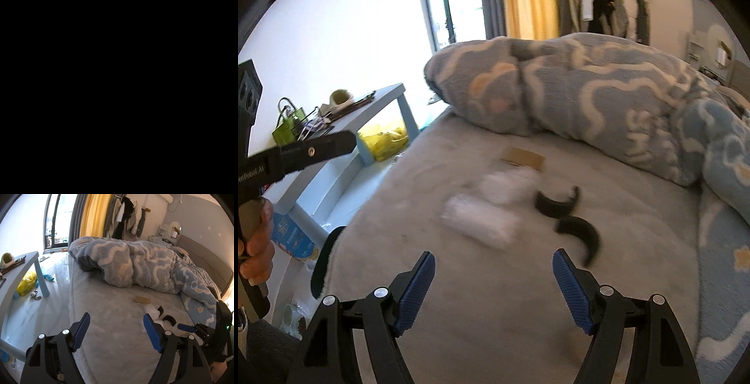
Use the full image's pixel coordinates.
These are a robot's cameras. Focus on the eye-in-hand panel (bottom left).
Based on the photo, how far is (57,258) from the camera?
1322 mm

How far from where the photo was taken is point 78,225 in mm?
1236

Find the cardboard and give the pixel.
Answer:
(142,299)

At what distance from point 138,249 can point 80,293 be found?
0.272 metres

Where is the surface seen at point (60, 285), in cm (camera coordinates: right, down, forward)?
(-63.1, -6.4, 86.7)

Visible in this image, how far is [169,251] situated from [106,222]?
145.5cm

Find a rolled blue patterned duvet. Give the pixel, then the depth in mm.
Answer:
(146, 262), 341 mm

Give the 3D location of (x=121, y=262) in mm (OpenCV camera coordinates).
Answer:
(15, -85, 260)

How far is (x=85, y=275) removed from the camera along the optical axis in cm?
34.1

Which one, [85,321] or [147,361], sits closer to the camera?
[85,321]

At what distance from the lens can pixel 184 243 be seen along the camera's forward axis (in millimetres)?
1325

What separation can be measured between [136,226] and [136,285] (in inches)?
70.98

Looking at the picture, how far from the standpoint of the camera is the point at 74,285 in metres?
0.319

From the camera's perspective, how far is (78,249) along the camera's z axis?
42.0 centimetres

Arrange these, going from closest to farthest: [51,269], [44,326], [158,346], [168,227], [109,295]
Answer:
[158,346], [109,295], [44,326], [51,269], [168,227]

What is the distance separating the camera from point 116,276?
27.7 cm

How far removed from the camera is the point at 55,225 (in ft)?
4.167

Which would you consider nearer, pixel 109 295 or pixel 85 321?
pixel 85 321

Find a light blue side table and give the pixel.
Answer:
[19,273]

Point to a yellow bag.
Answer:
(27, 283)

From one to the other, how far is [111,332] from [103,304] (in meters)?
0.088
